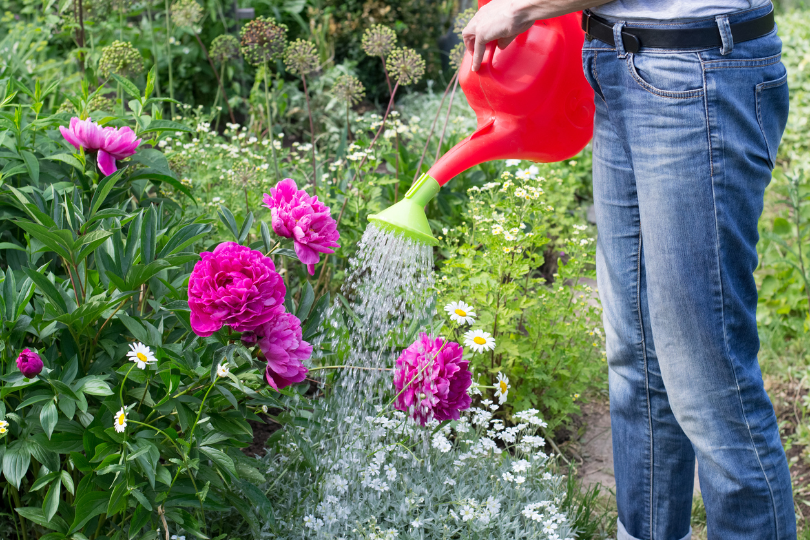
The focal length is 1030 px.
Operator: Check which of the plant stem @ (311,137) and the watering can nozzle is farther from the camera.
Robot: the plant stem
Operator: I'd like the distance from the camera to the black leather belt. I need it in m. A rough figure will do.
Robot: 1.6 meters
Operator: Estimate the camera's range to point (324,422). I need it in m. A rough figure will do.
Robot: 2.1 meters
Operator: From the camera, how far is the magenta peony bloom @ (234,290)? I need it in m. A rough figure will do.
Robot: 1.6 meters
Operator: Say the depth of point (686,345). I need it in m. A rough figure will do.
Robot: 1.7 meters
